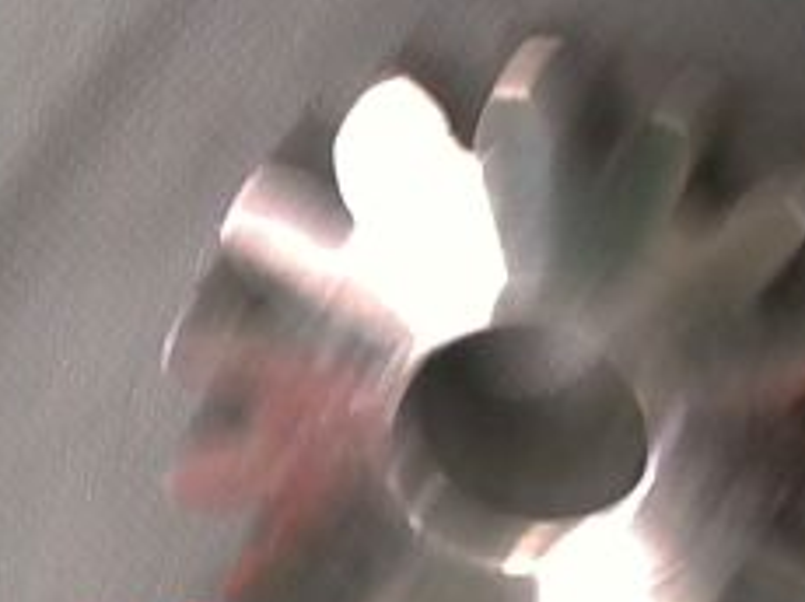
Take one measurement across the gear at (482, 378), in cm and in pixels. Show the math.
True span ≈ 4.7 cm
Edge pixels: (222, 260), (799, 522)
Span in pixels = √((799 − 222)² + (522 − 260)²) = 634 px
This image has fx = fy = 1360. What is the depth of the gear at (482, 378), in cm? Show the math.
Depth = focal length × true span / span in pixels = 1360 × 4.7 / 634 = 10.1 cm
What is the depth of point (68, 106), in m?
0.097
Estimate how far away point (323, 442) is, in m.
0.101
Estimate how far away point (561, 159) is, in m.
0.093
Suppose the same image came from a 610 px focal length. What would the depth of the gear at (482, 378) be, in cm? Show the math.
Depth = focal length × true span / span in pixels = 610 × 4.7 / 634 = 4.5 cm
